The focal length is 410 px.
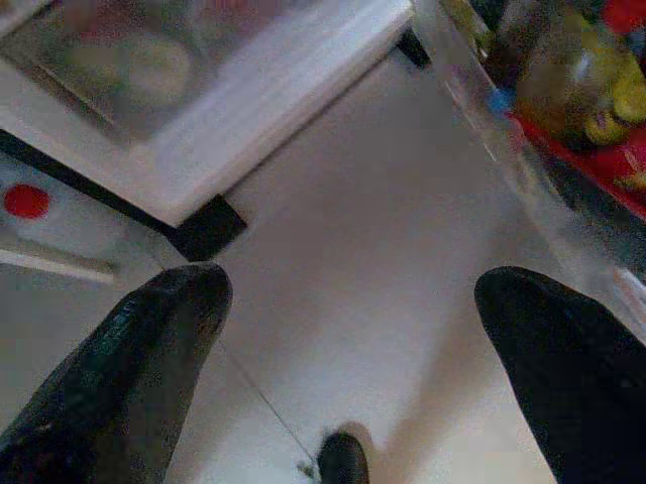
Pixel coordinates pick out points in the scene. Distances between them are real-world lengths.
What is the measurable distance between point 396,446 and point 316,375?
16.0 cm

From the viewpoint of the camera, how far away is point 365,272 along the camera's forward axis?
0.67 m

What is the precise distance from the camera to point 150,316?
0.228 feet

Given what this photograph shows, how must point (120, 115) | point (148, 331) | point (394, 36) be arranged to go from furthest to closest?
point (394, 36) > point (120, 115) > point (148, 331)

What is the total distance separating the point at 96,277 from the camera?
658 mm

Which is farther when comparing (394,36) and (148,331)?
(394,36)

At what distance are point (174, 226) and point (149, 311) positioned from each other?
62.0 centimetres

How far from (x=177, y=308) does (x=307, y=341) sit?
599 millimetres

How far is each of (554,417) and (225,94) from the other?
2.176 feet

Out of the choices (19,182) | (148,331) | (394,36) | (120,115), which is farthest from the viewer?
(394,36)

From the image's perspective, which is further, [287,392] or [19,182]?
[287,392]

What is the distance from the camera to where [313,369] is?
0.64m

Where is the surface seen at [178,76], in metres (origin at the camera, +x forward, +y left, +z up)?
(0.610, 0.220, 0.246)

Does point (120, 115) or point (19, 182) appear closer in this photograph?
point (19, 182)

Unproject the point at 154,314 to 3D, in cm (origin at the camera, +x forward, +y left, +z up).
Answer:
(7.0, 2.9, -1.3)

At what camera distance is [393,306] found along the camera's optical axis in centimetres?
65.5

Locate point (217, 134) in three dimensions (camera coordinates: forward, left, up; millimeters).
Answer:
(636, 167, 163)

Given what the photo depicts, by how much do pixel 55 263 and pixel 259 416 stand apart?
37.8 cm

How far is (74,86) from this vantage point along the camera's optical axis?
1.645 ft

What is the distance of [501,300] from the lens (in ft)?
0.31

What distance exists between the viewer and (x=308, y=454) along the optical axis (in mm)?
622

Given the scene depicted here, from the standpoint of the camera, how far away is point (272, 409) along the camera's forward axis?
25.15 inches

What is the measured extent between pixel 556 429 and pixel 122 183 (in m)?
0.53
